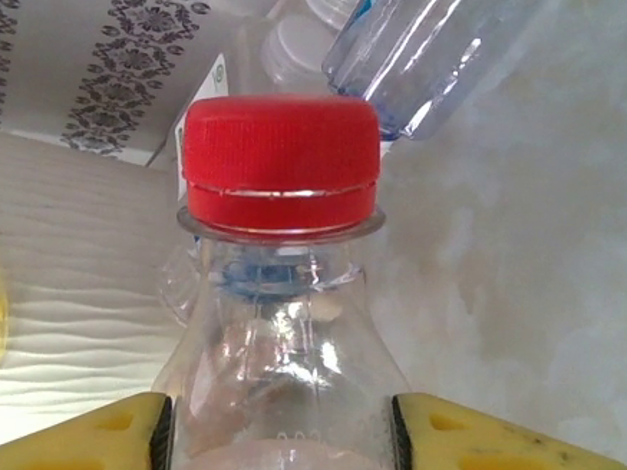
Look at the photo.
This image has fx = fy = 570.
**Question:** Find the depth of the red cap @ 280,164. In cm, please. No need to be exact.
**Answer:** About 7cm.

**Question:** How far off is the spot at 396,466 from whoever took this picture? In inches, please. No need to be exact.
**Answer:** Depth: 3in.

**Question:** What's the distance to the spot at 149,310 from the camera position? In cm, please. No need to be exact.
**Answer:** I'd say 38cm.

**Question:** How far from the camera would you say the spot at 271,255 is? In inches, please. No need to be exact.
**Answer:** The spot at 271,255 sits about 3in away.

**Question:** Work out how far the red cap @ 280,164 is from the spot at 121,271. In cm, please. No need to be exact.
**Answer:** Just about 33cm.

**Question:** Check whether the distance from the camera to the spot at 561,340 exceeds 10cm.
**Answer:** Yes

